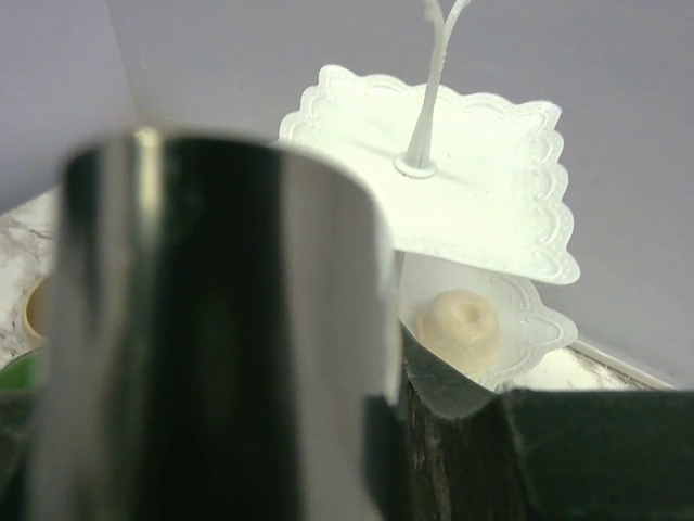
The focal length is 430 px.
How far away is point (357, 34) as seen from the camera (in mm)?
414

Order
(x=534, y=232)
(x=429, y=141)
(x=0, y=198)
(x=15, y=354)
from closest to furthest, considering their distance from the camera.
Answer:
(x=534, y=232) → (x=429, y=141) → (x=15, y=354) → (x=0, y=198)

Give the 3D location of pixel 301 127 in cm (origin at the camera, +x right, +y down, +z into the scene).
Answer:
(-2.6, -7.3, 22.8)

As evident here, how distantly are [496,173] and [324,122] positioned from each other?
0.098 meters

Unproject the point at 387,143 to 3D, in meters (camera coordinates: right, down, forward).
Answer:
(0.021, -0.066, 0.234)

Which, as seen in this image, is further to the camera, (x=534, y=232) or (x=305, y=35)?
(x=305, y=35)

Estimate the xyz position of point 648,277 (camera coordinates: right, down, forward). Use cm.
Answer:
(28.8, 1.3, 40.5)

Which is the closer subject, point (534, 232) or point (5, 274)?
point (534, 232)

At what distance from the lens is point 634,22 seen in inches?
11.97

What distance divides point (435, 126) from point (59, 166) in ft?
1.889

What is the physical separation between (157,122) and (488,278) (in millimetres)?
574

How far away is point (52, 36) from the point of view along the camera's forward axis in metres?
0.518

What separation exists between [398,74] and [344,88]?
0.182 metres

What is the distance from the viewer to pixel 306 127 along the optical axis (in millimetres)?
230

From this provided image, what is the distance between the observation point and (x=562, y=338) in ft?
0.948

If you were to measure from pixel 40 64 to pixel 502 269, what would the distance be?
61.8 centimetres

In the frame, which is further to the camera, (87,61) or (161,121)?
(161,121)

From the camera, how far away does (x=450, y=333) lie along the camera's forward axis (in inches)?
11.35

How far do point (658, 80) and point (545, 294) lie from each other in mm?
236

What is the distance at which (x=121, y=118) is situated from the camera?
0.645 m

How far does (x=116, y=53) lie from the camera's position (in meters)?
0.596

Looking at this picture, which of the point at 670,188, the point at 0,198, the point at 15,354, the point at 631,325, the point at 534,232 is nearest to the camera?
the point at 534,232

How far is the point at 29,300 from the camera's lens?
13.13 inches
